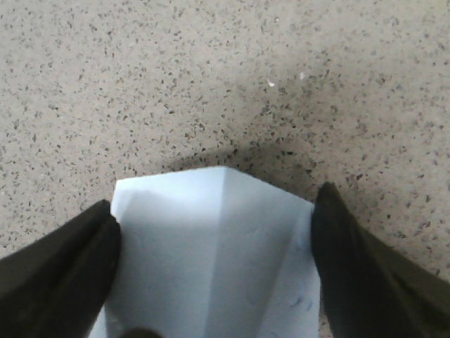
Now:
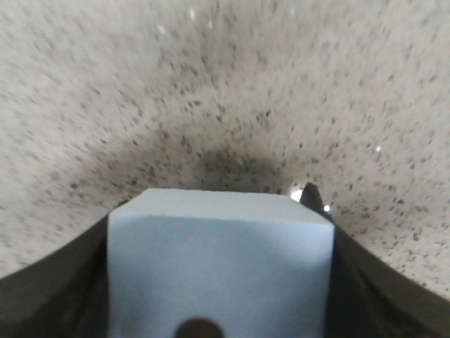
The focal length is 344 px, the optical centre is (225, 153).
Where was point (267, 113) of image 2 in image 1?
[358, 177]
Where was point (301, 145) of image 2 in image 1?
[389, 216]
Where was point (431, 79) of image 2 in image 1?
out of view
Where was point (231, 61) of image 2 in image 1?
[330, 121]
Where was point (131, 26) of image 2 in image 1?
[244, 75]
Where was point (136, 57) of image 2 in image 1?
[242, 102]
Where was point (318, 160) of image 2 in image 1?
[405, 236]
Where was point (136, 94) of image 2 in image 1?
[235, 134]
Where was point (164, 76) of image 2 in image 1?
[263, 123]
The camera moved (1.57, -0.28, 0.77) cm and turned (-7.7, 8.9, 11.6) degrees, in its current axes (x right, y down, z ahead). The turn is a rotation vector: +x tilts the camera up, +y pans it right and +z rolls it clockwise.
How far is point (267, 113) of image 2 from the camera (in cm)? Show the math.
Same point in image 1: (358, 177)
Lens distortion: small
Without the rotation = (358, 177) rotated by (7.7, -8.9, -11.6) degrees = (298, 110)
Parallax in x = 298 - 267 = 31 px
Pixels from centre = 298 - 225 = 73 px
Depth = (focal length * move right - pixels from centre * move ahead) / parallax = (344 * 1.57 - 73 * 0.77) / 31 = (540.08 - 56.21) / 31 = 483.87 / 31 = 15.6 cm
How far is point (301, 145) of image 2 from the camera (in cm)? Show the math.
Same point in image 1: (389, 216)
Lens distortion: small
Without the rotation = (389, 216) rotated by (7.7, -8.9, -11.6) degrees = (331, 140)
Parallax in x = 331 - 301 = 30 px
Pixels from centre = 331 - 225 = 106 px
Depth = (focal length * move right - pixels from centre * move ahead) / parallax = (344 * 1.57 - 106 * 0.77) / 30 = (540.08 - 81.62) / 30 = 458.46 / 30 = 15.3 cm
